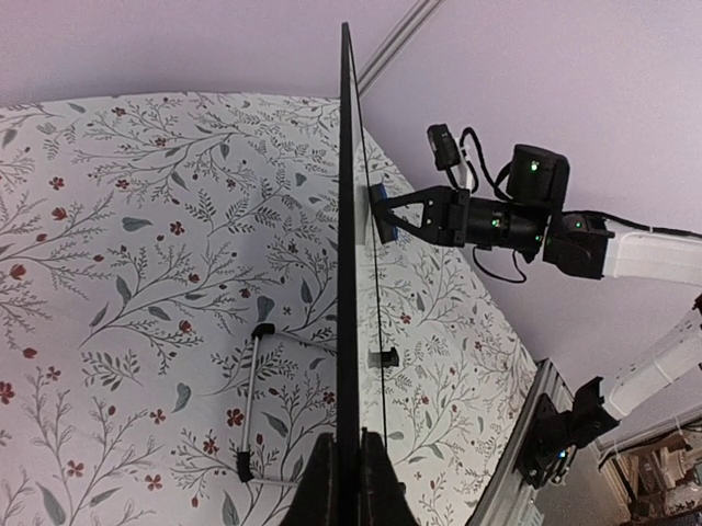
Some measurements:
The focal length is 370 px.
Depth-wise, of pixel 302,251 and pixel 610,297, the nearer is pixel 302,251.
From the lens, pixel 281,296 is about 40.0 cm away.
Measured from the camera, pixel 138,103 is 41.7 cm away.
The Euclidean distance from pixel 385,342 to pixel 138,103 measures 45.2 cm.
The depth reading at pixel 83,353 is 24.4 cm.
